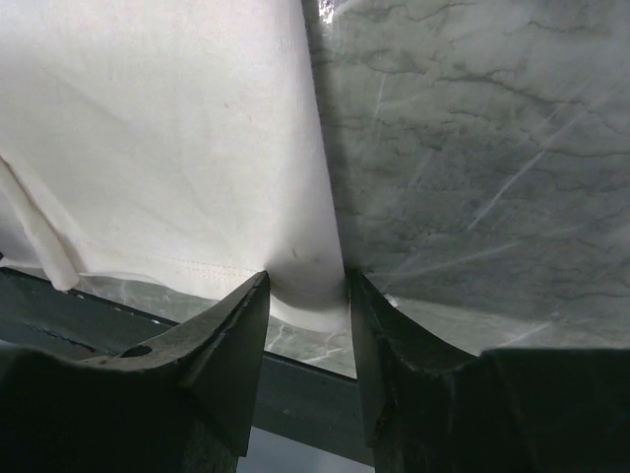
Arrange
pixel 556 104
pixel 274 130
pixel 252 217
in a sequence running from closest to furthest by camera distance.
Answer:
pixel 556 104 → pixel 274 130 → pixel 252 217

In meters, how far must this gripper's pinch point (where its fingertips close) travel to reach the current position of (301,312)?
0.022

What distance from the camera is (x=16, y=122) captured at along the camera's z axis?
141 mm

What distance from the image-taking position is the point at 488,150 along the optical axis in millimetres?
99

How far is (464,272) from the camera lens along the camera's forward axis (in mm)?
131

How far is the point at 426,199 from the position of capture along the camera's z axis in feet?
0.377

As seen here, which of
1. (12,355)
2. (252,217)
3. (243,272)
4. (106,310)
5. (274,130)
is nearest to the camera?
(12,355)

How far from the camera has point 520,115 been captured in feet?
0.299

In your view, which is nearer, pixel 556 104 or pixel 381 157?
pixel 556 104

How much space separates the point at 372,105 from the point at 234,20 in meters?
0.039

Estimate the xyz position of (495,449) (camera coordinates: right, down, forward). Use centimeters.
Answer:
(1.5, 1.9, 3.4)

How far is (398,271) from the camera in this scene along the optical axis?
14.0 cm

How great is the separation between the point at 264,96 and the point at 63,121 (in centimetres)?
8.2

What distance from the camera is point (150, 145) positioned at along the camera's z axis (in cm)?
12.9

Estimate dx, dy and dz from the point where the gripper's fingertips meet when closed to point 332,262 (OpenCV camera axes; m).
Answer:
(0.009, -0.008, -0.009)

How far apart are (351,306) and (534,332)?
0.220 ft

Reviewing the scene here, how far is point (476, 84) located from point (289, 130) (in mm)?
49

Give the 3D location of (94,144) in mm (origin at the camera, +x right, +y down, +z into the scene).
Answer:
(-82, -32, 137)

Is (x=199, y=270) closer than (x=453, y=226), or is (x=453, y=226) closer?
(x=453, y=226)

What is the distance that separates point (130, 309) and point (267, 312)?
0.126m

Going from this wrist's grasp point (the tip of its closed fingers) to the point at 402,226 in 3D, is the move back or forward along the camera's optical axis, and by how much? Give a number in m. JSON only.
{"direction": "back", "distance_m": 0.024}

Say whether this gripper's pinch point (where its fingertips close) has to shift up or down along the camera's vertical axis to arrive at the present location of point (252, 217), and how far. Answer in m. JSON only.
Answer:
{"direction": "up", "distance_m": 0.025}

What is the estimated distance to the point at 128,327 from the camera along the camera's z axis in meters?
0.243

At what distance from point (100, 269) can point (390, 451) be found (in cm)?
17.7

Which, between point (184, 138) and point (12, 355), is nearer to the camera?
point (12, 355)

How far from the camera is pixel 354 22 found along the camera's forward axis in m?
0.088

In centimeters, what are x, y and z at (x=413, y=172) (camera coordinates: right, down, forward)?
(2.6, -1.8, 11.0)
